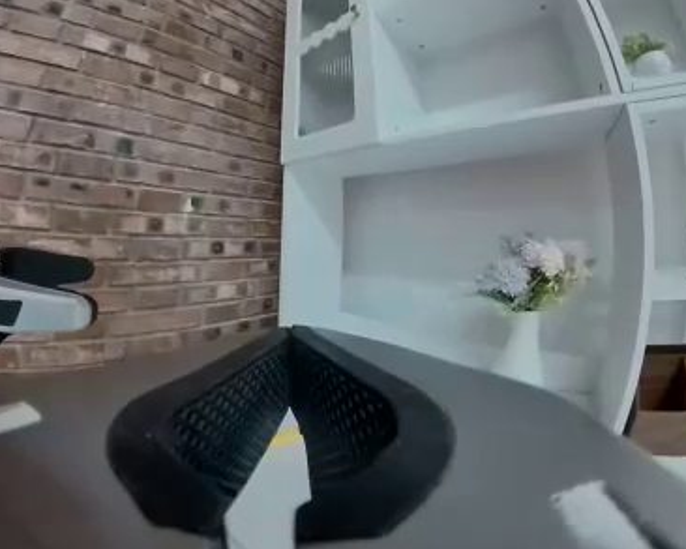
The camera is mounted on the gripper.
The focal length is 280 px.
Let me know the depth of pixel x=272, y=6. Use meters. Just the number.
0.670

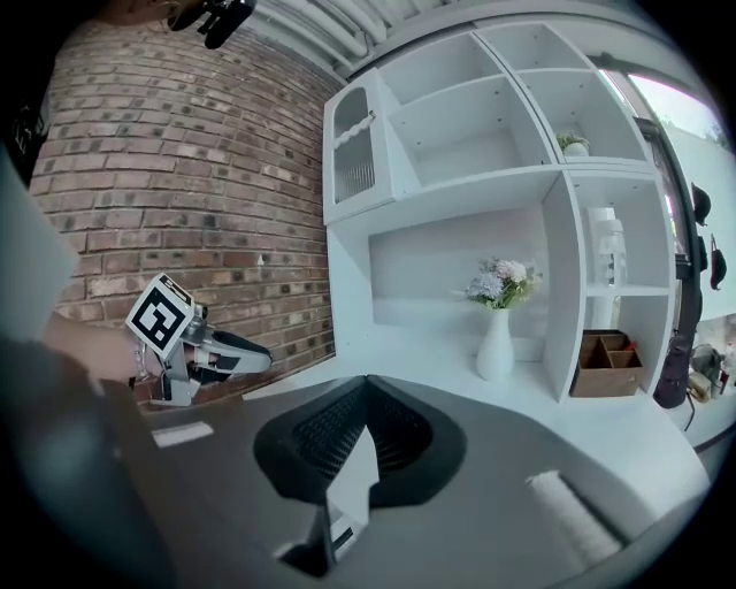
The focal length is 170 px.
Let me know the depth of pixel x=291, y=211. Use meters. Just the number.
0.633

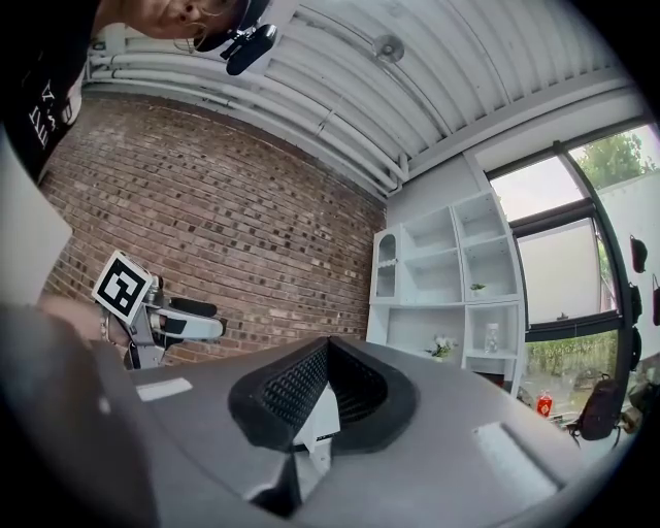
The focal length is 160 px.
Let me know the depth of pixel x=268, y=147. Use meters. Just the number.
1.102

